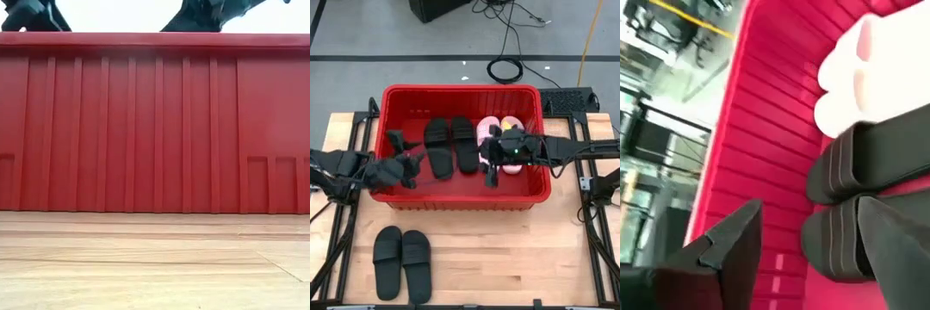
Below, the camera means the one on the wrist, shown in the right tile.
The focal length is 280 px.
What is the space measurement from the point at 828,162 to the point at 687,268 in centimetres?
37.9

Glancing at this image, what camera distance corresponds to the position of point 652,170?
277.0 centimetres

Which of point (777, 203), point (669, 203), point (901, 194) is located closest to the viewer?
point (901, 194)

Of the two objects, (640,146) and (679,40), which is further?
(679,40)

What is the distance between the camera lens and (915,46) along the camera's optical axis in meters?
0.390

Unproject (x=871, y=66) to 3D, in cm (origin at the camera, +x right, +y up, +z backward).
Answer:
(15.4, 14.1, -44.0)

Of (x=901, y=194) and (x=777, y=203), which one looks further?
(x=777, y=203)

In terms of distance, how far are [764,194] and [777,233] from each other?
63 mm

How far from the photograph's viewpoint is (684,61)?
540.5 centimetres

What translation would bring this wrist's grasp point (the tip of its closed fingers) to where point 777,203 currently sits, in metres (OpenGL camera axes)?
(-0.010, -0.056, -0.326)

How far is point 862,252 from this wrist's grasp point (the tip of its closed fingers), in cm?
25.0

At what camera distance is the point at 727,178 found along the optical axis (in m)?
0.390

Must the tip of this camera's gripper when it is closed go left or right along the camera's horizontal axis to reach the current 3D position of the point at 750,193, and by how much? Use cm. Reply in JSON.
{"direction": "left", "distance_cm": 4.9}

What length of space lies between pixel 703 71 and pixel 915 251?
4.917m

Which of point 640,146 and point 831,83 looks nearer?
point 831,83

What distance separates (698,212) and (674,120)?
2808 mm

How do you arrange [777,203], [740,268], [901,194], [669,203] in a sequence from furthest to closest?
[669,203] → [777,203] → [901,194] → [740,268]

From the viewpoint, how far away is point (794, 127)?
0.482 m

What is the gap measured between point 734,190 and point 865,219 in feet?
1.021

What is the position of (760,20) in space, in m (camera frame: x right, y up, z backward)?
(-0.025, 0.229, -0.474)

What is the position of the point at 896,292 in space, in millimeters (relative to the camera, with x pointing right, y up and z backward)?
(34, -38, -76)

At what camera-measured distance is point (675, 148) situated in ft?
10.167

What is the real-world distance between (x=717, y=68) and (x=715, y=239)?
427.0cm

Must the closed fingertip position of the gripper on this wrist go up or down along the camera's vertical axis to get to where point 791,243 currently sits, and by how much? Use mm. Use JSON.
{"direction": "down", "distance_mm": 120}

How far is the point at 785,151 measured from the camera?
461 millimetres

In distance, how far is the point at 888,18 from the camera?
1.453 feet

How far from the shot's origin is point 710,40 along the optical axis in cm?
489.3
